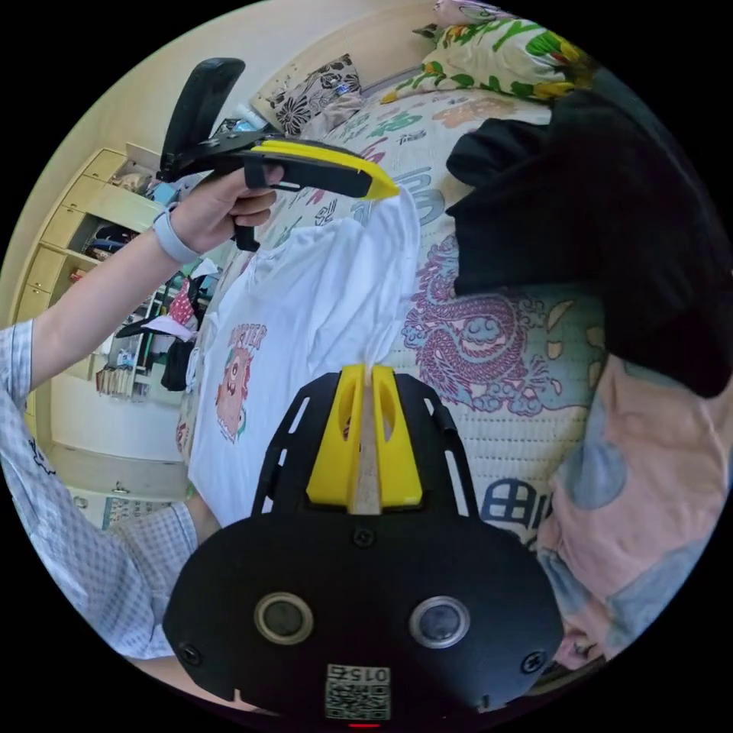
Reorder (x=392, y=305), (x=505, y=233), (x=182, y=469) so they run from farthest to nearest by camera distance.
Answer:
(x=182, y=469) → (x=392, y=305) → (x=505, y=233)

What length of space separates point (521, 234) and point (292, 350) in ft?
0.900

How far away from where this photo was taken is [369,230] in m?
0.227

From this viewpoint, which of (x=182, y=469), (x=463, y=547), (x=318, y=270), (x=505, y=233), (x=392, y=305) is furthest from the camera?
(x=182, y=469)

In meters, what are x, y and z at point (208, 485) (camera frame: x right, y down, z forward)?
(-0.403, 0.289, 0.432)

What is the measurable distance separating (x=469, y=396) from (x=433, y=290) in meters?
0.100

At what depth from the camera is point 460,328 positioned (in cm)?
16.1

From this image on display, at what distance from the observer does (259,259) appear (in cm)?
45.3

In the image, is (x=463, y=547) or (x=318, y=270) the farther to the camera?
(x=318, y=270)

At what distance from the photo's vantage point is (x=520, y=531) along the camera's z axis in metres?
0.102

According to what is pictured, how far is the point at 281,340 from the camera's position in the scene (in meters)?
0.294

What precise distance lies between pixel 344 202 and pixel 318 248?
10.4 centimetres

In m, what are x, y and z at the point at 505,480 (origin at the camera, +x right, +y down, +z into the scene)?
(0.098, 0.074, 0.119)

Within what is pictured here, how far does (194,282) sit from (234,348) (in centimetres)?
119.5

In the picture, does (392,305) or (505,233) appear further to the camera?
(392,305)

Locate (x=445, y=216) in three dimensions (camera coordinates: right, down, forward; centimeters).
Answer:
(8.8, -16.8, 18.4)

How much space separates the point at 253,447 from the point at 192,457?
18.13 inches

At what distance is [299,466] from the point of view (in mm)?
67

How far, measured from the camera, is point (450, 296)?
171mm

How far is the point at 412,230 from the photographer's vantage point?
0.200 meters

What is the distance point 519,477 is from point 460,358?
9.8cm

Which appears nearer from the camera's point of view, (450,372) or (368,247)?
(450,372)

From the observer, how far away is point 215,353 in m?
0.520
